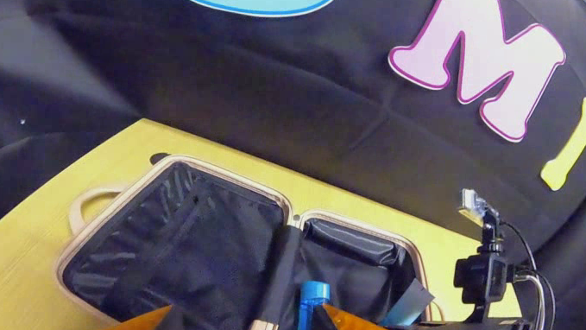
How much distance separates the camera from the surface at [66, 192]?
1. 108.5 cm
2. 33.6 cm
3. 60.4 cm
Answer: 2
How much distance separates the camera from the surface at [303, 130]?
1. 50.3 cm
2. 24.5 cm
Answer: 1
How much distance separates the camera from the surface at [395, 286]?
1. 38.7 cm
2. 27.3 cm
Answer: 1
How much distance separates the camera from the surface at [138, 183]?
1. 127.2 cm
2. 66.4 cm
3. 34.7 cm
4. 243.5 cm
Answer: 3
How much distance separates the camera from the surface at [287, 222]?
1. 38.6 cm
2. 62.8 cm
Answer: 1
